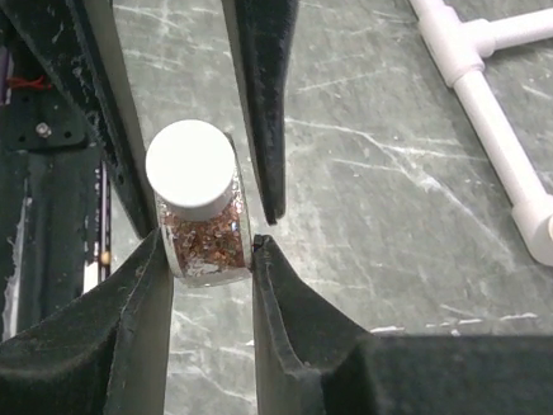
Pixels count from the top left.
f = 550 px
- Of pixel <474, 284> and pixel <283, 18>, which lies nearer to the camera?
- pixel <283, 18>
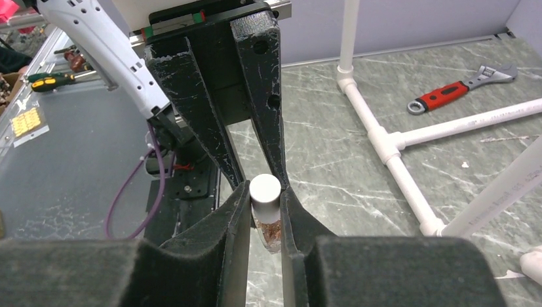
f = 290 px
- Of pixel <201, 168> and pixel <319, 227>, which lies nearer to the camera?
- pixel <319, 227>
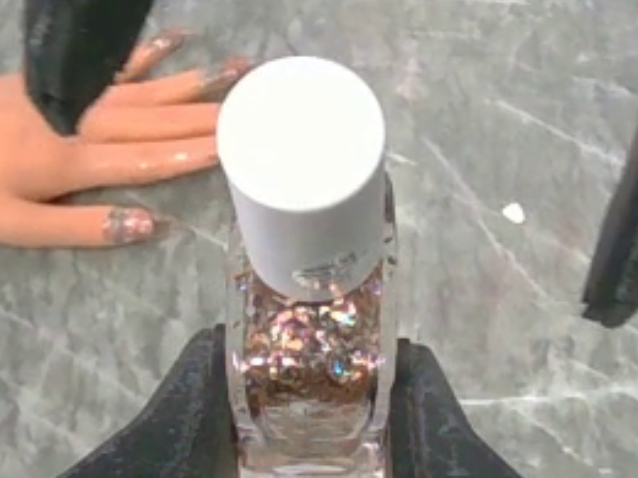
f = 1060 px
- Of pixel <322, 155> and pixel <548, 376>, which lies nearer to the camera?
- pixel <322, 155>
